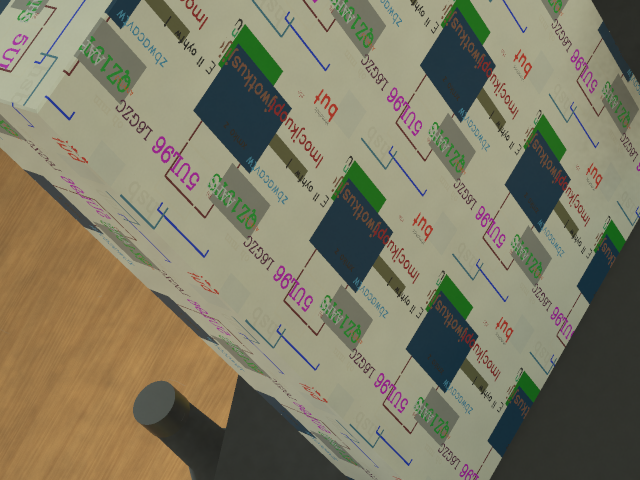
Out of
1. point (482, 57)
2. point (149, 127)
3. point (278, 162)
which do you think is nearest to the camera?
point (149, 127)

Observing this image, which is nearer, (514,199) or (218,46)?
(218,46)

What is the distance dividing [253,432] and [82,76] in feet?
1.045

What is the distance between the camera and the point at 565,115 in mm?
701

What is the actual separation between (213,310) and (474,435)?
0.154 metres

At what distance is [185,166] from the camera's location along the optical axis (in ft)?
1.818

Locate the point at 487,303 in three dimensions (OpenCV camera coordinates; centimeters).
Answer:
(6.7, 2.5, 69.2)

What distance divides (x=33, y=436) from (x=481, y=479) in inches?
72.81

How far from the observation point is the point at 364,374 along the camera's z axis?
646mm

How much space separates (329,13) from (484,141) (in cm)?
10.7

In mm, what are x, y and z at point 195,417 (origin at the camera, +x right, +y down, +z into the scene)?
(-76, 108, 1060)

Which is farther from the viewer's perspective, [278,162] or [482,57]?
[482,57]

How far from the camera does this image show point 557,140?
2.299 ft

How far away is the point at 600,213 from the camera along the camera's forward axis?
736 mm

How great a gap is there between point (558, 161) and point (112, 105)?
0.786 ft

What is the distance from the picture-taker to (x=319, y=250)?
2.004 feet

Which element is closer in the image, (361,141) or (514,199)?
(361,141)

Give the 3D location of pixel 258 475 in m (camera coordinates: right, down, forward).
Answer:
(-0.028, 0.106, 0.785)

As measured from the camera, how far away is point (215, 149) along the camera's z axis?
0.562m

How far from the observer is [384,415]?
2.168ft

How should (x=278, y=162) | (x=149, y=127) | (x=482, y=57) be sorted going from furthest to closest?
1. (x=482, y=57)
2. (x=278, y=162)
3. (x=149, y=127)

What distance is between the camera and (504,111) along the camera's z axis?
26.39 inches

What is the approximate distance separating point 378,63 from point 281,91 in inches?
1.89
